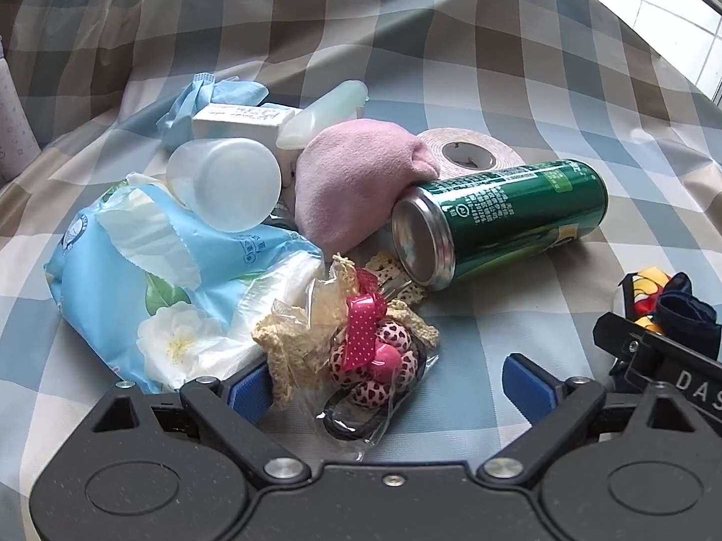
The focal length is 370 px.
Suppose the blue cloth at column 204, row 91 gets bumped rightward in the photo. Does that move it toward the centre? yes
The blue cloth at column 204, row 91 gets reached by a sideways scan starting at the image centre if the scan goes which way, left or right? left
